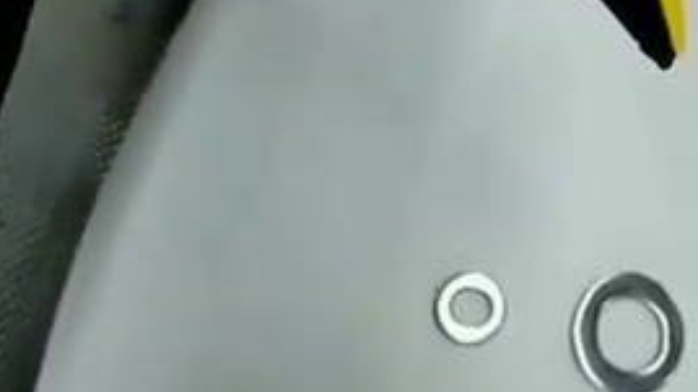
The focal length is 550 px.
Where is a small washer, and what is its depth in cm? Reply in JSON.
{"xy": [468, 284], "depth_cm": 14.5}
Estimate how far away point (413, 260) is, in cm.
14.7
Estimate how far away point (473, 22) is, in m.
0.169
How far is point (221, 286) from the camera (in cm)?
14.6
